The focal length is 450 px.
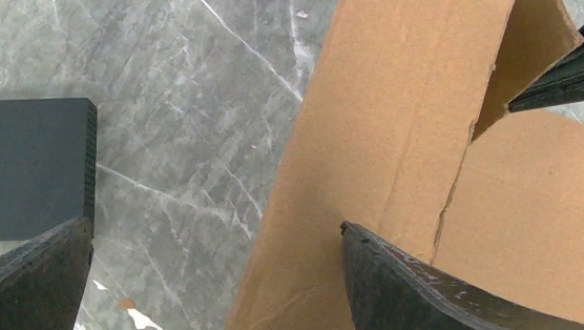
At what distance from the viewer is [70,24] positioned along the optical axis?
0.343 m

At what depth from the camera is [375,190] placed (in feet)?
0.522

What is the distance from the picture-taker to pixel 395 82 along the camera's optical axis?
16.8cm

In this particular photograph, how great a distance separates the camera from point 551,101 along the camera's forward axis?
0.704 feet

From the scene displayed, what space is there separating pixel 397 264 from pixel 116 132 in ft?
0.908

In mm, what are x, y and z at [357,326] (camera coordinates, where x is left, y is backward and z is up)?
(-18, -130, -46)

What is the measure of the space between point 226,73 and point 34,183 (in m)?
0.162

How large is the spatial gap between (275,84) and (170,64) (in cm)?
8.3

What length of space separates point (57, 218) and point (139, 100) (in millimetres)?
107

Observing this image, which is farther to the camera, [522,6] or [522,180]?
[522,180]

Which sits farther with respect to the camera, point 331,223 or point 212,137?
point 212,137

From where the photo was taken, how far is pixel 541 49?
190 mm

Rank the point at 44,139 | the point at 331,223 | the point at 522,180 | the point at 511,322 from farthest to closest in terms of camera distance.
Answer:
1. the point at 522,180
2. the point at 44,139
3. the point at 331,223
4. the point at 511,322

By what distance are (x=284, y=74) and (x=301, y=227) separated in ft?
0.727

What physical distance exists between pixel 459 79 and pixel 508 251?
0.721 feet

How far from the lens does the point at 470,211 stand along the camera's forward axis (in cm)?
34.7

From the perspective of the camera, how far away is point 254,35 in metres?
0.359

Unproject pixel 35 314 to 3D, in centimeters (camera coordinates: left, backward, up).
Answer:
(6.1, -10.0, -3.6)

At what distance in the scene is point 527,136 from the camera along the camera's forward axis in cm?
36.5

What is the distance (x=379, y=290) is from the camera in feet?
0.369

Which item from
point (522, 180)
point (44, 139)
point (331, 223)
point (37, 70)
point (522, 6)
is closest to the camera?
point (331, 223)

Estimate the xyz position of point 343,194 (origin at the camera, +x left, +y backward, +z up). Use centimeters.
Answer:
(-1.7, -15.8, -1.0)

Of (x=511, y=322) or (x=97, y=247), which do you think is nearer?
(x=511, y=322)
